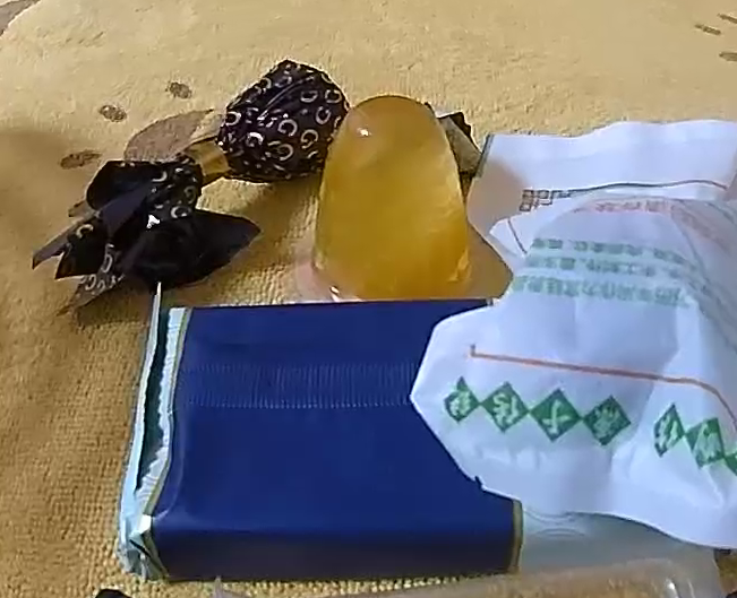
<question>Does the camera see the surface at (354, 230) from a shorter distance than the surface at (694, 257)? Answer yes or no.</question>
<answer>No</answer>
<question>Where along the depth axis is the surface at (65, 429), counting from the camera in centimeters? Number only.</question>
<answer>13.7</answer>
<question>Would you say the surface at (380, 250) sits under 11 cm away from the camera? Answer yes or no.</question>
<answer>No</answer>
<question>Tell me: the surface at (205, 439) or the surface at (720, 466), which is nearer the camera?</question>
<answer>surface at (720, 466)</answer>
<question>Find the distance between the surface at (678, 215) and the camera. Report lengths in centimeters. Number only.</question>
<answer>9.7</answer>
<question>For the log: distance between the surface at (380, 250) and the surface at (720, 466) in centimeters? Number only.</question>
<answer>8.6</answer>
